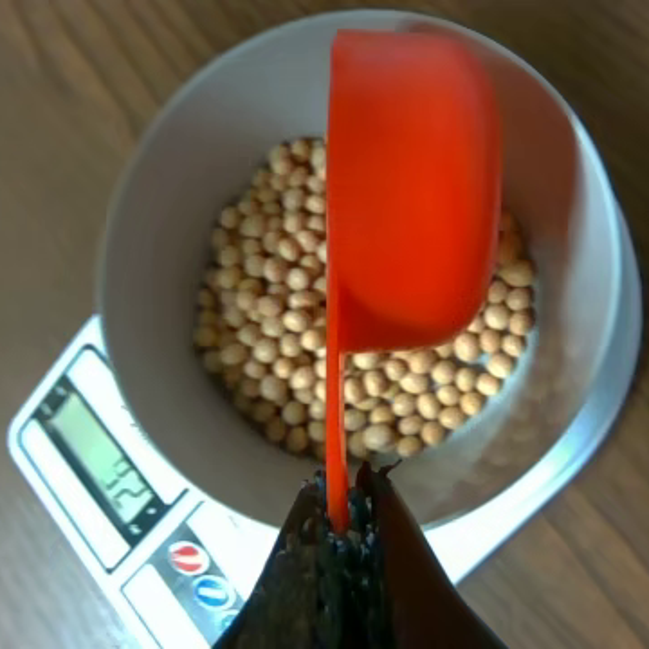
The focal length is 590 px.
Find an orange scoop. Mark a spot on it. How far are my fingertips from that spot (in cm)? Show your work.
Where the fingertips would meet: pixel (330, 536), depth ~ 9.5 cm
Orange scoop: pixel (415, 137), depth ~ 9.6 cm
Forward = object depth - fingertip depth = 9.6 - 9.5 = 0.1 cm
Right of the fingertips ~ 1.4 cm
Down from the fingertips ~ -6.5 cm
Total distance = sqrt(forward**2 + right**2 + down**2) = sqrt(0.1**2 + 1.4**2 + (-6.5)**2) = 6.6 cm
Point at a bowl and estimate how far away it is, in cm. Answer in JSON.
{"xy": [251, 101], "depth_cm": 15.2}
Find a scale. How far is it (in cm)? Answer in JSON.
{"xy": [175, 552], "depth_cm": 20.3}
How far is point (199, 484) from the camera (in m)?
0.13
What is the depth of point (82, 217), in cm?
25.1
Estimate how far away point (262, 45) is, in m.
0.14
